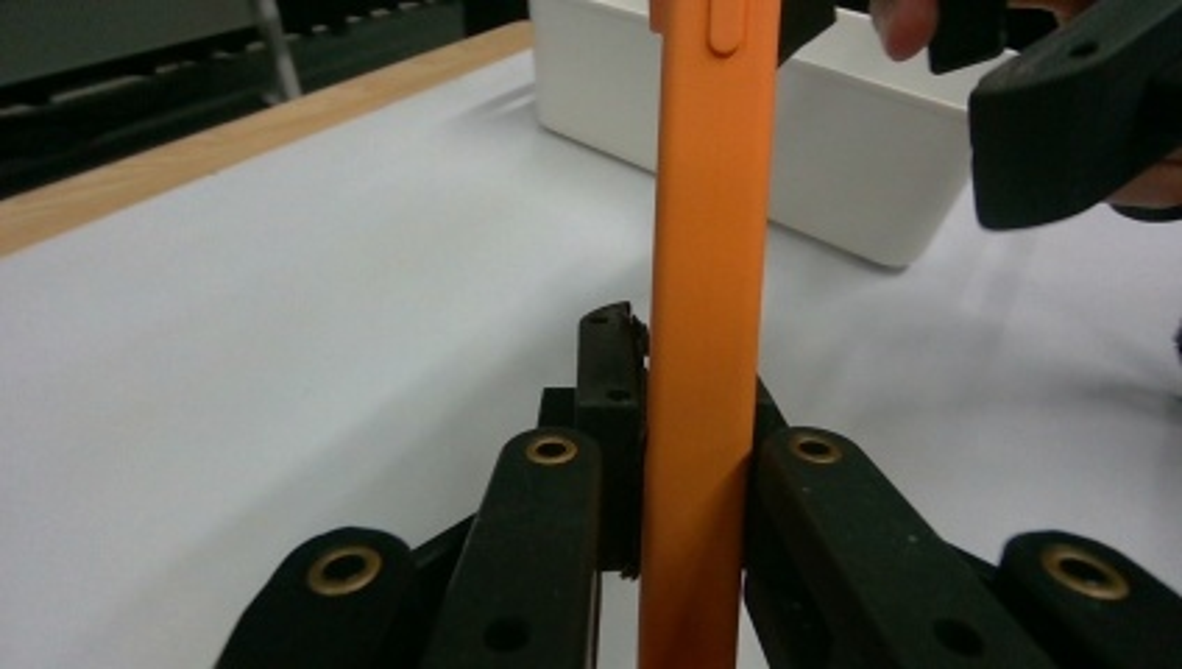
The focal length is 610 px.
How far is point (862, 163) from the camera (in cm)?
30.1
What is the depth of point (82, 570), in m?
0.195
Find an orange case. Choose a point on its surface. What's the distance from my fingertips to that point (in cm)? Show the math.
Where the fingertips would meet: at (642, 375), depth ≈ 11.4 cm
Orange case: at (720, 32), depth ≈ 6.8 cm
Ahead = object depth - fingertip depth = 6.8 - 11.4 = -4.6 cm
Right of the fingertips ≈ 0.5 cm
Down from the fingertips ≈ -4.2 cm
Distance = √(ahead² + right² + down²) = √((-4.6)² + 0.5² + (-4.2)²) = 6.2 cm
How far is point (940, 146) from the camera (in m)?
0.276
